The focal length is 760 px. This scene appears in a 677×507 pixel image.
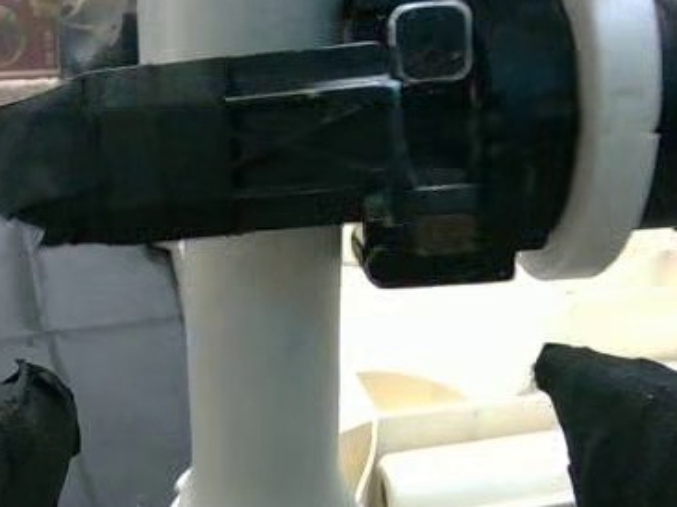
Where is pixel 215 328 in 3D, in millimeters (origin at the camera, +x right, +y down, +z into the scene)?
(-27, 16, 161)

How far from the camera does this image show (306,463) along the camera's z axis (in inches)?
6.87

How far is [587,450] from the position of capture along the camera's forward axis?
94 mm

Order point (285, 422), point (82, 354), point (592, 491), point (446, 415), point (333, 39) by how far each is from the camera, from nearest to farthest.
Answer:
1. point (592, 491)
2. point (333, 39)
3. point (285, 422)
4. point (446, 415)
5. point (82, 354)

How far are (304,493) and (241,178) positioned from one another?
3.71 inches

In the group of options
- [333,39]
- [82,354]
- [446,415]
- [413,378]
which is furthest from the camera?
[82,354]

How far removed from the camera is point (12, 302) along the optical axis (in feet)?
1.294

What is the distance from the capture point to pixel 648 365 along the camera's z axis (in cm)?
9.3

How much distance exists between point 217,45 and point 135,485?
179 mm

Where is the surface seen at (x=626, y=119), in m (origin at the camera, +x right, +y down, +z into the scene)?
(0.042, -0.020, 0.118)

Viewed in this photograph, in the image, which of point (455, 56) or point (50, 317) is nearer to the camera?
point (455, 56)

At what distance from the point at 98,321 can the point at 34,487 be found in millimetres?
309

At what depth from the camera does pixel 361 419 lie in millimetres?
222

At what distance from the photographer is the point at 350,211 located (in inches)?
4.50

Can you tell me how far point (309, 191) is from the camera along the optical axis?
0.112 m

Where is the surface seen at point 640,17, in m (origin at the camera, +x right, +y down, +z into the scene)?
(0.044, -0.034, 0.119)

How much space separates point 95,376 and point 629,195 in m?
0.264

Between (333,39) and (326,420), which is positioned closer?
(333,39)

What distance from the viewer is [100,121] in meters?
0.108

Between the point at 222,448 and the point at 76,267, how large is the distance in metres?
0.299

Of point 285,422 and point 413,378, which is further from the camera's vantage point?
point 413,378

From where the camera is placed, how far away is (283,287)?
0.501ft

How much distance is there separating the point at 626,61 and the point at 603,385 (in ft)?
0.169
